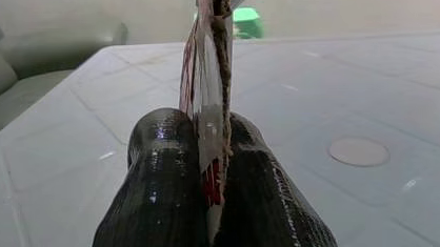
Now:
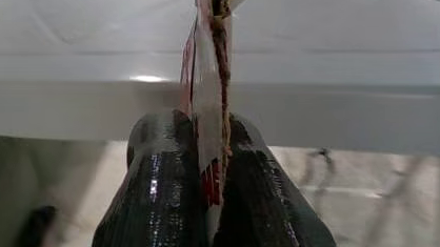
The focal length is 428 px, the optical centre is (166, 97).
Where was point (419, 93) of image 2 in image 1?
out of view
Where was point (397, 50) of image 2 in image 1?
out of view
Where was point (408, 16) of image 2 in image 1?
out of view
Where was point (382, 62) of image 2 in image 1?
out of view
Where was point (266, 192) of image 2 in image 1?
on the gripper
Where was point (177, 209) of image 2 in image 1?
on the gripper
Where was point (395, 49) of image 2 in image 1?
out of view
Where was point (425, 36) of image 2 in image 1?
out of view
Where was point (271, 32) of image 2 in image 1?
out of view
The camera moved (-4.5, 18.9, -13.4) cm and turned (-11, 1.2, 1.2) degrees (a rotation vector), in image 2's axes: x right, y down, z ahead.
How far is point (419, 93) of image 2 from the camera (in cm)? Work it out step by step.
Same point in image 1: out of view, so can't triangulate
Depth ≈ 18.6 cm
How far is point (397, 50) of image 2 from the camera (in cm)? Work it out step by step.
Same point in image 1: out of view, so can't triangulate
Depth ≈ 21.3 cm
